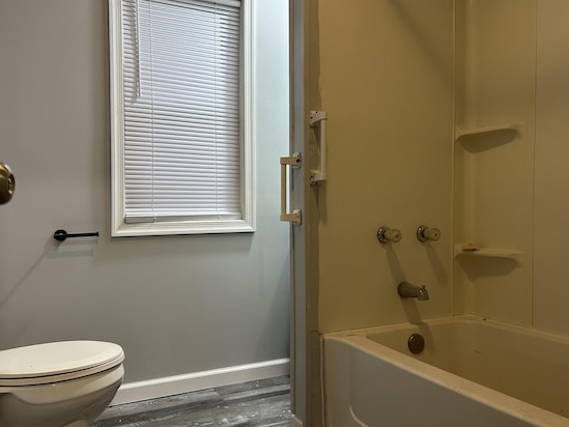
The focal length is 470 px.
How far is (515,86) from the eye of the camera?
6.76ft

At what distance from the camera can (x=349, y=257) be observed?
6.69 ft

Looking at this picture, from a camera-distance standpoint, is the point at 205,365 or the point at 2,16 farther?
the point at 205,365

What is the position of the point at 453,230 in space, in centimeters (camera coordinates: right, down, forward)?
(83, 8, 229)

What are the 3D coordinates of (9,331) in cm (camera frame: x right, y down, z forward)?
(-130, 55, 224)

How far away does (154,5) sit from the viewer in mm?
2561

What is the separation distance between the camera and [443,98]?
2240 mm

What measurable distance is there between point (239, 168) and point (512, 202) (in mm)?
1497

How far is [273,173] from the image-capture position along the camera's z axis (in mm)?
2857

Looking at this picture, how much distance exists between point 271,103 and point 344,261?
4.09ft

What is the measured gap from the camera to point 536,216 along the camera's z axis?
1966 mm

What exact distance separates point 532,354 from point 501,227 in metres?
0.57

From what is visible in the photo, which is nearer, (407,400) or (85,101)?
(407,400)

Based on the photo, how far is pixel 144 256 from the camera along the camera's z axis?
253 cm

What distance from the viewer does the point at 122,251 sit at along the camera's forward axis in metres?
2.47

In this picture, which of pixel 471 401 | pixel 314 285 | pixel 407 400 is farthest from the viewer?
pixel 314 285

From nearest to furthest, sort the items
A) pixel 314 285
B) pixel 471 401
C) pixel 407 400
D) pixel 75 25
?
pixel 471 401 → pixel 407 400 → pixel 314 285 → pixel 75 25

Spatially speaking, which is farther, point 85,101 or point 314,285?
point 85,101

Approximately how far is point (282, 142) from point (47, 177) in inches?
51.6

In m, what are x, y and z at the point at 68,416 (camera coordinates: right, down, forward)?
(-0.72, 0.68, 1.58)

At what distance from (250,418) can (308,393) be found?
0.46m

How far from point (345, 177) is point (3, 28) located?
174 centimetres

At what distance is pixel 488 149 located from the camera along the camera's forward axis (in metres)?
2.20
